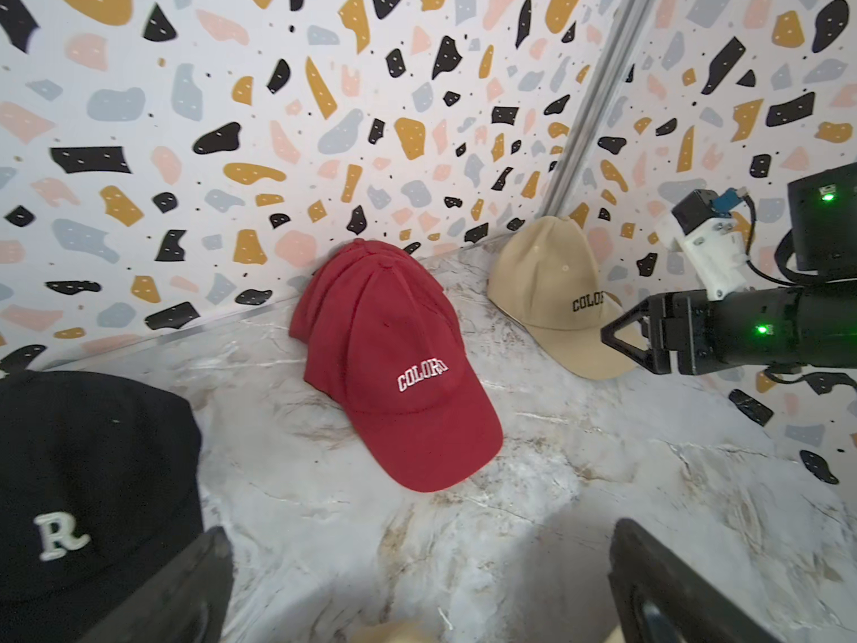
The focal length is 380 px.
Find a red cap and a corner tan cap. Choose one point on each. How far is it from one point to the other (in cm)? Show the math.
Red cap: at (389, 363), depth: about 39.9 cm
Corner tan cap: at (544, 279), depth: about 54.6 cm
Difference across the image: about 23.5 cm
Depth difference = 54.6 - 39.9 = 14.7 cm
Straight-line distance = sqrt(difference across the image^2 + depth difference^2) = sqrt(23.5^2 + 14.7^2) = 27.7 cm
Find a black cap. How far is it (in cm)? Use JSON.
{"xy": [50, 474], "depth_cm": 27.2}
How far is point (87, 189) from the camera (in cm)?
34.6
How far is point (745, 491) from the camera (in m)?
0.443
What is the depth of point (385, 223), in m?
0.556
